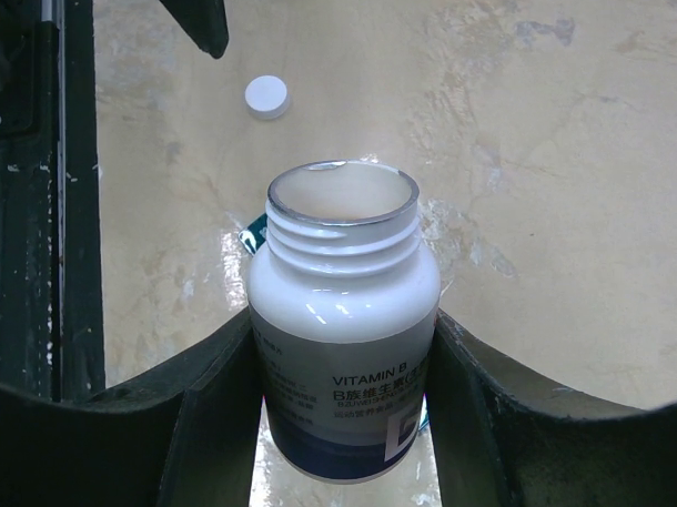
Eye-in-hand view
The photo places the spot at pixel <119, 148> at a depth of 405 millimetres.
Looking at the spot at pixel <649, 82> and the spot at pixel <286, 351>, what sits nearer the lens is the spot at pixel <286, 351>.
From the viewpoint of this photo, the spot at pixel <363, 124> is 396 millimetres away.
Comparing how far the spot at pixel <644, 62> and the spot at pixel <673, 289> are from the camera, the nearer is the spot at pixel <673, 289>.
